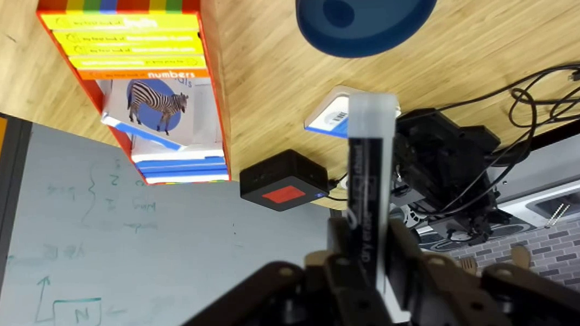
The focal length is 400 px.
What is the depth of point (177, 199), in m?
1.322
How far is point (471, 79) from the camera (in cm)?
52.0
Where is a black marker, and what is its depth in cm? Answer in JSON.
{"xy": [367, 168], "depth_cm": 15.0}
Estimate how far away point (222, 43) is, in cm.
43.2
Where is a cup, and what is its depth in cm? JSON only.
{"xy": [367, 40], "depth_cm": 28.5}
